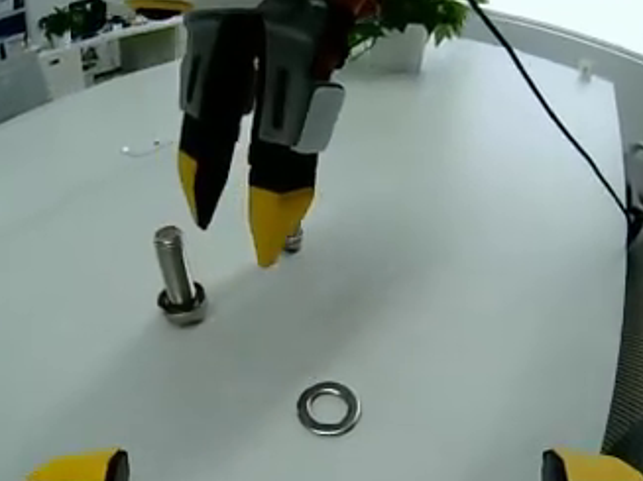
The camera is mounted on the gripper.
open gripper how much for the small washer seen at (333, 389), in inches? -> 1.4 inches.
